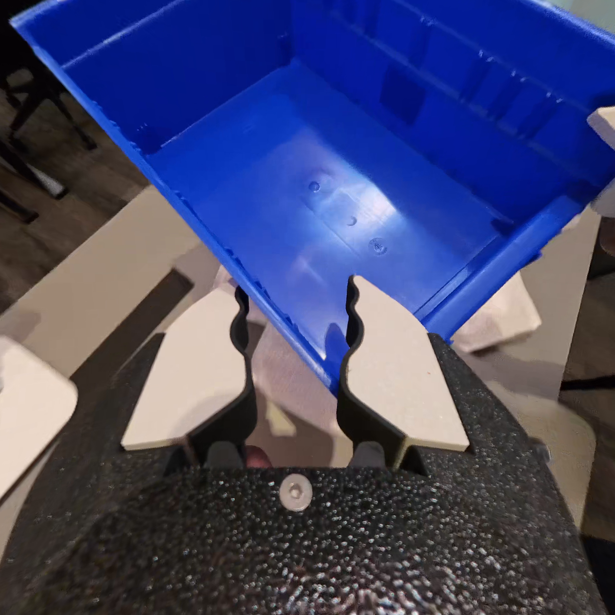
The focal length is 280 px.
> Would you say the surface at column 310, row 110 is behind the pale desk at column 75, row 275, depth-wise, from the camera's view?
no
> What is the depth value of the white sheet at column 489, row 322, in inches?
about 18.1 in
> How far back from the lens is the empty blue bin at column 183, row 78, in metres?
about 0.217 m
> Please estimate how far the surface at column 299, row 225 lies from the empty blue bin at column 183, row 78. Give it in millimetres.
about 151 mm
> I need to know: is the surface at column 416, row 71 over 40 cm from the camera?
no
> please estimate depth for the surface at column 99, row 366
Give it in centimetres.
about 35.8 cm
